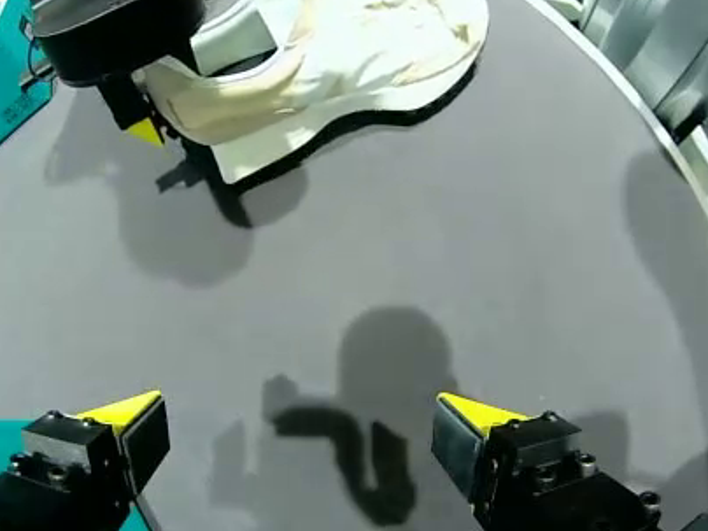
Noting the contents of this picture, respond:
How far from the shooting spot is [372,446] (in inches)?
8.90

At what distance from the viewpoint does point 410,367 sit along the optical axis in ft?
0.79

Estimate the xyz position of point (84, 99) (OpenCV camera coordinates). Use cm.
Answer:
(-31.0, -19.9, 31.9)

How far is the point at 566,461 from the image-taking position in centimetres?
6.7

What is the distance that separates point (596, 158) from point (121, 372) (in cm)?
45.4

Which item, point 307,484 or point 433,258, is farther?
point 433,258

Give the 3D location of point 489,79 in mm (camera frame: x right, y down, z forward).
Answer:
(136, -179, 312)

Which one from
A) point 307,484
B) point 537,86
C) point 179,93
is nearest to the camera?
point 179,93

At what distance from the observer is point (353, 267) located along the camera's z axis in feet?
0.85

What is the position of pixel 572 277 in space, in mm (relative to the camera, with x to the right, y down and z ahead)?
(173, 10, 257)

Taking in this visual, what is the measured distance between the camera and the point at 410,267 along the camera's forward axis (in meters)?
0.26

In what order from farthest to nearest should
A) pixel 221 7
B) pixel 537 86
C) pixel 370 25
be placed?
pixel 221 7, pixel 537 86, pixel 370 25

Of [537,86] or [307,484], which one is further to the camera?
[537,86]

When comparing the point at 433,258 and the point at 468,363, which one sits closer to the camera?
the point at 468,363

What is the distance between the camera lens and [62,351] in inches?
9.45

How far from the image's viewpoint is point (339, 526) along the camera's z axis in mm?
209

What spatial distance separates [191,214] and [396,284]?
0.17 metres

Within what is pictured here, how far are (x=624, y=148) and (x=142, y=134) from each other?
0.43m

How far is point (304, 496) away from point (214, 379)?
4.09 inches

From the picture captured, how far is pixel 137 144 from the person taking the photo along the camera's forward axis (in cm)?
29.5

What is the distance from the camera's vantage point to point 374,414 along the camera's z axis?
0.762ft

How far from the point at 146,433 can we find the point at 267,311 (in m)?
0.17

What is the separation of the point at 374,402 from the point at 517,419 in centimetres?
16.4
